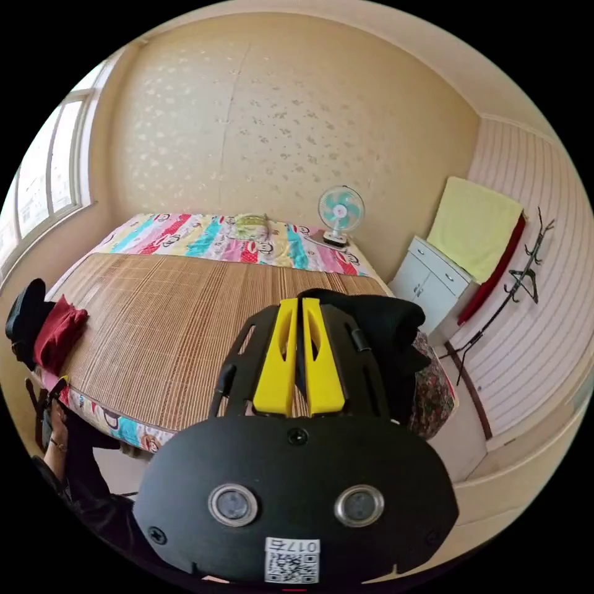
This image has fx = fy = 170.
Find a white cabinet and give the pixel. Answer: <433, 281>
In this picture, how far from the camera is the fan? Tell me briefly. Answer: The fan appears at a camera distance of 4.1 feet.
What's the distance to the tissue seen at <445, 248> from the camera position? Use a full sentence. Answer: I'd need a view that shows the tissue, and this one doesn't.
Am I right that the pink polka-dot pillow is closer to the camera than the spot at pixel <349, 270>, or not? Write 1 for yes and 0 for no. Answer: I don't see the pink polka-dot pillow anywhere in the frame.
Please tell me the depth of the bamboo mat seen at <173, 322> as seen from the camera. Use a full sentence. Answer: Relative to the camera, the bamboo mat seen at <173, 322> sits at a depth of 1.9 feet.
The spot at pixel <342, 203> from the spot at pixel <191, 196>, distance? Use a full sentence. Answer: distance from the spot at pixel <342, 203> to the spot at pixel <191, 196> is roughly 4.4 feet
